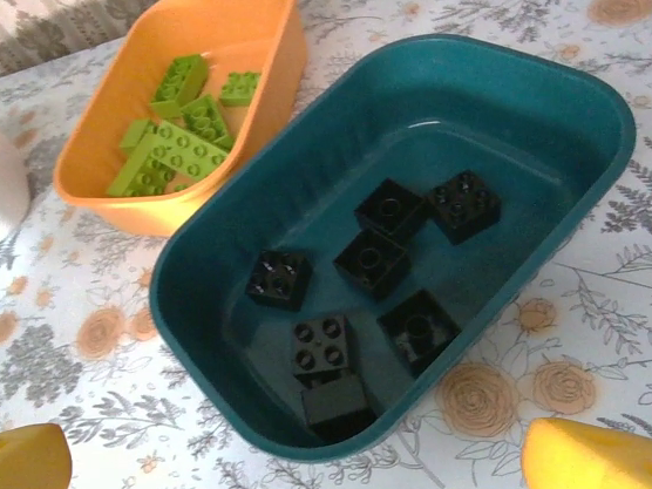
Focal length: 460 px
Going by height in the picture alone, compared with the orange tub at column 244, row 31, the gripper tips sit lower.
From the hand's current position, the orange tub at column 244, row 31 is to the left.
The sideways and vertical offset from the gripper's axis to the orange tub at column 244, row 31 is 0.042m to the left and 0.096m up.
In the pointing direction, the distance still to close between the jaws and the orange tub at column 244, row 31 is 0.416m.
